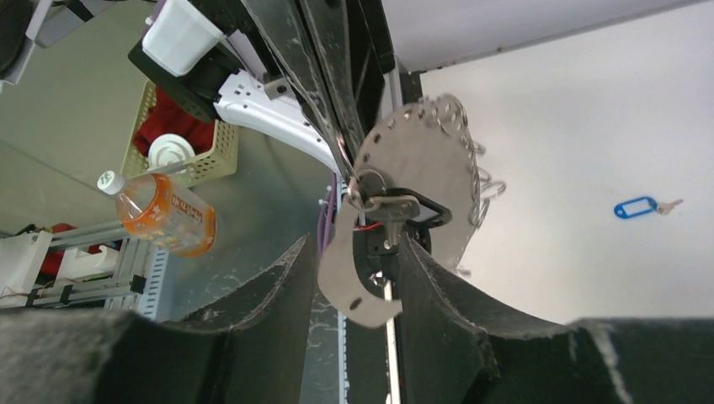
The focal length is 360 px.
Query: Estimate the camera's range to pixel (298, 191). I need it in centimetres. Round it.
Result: Close to 64 cm.
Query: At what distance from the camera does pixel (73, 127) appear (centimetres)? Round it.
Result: I'd say 124 cm.
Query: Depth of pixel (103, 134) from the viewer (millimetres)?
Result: Depth: 1258 mm.
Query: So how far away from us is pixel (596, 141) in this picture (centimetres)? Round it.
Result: Its depth is about 52 cm.
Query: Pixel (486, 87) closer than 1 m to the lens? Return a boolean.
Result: True
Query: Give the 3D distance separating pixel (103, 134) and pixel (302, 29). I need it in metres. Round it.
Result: Estimated: 1.42 m.
